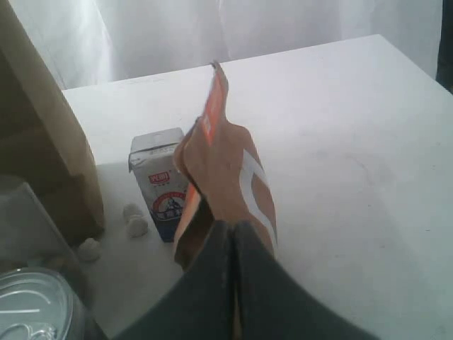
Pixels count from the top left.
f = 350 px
The gripper needs to line up with the carton at <159, 184>; what side-to-side move does that take (cm)? Round it.
Around 6 cm left.
What distance along the pointing axis separates the jaws from the carton at <159, 184> (cm)? Round it.
About 18 cm along the axis.
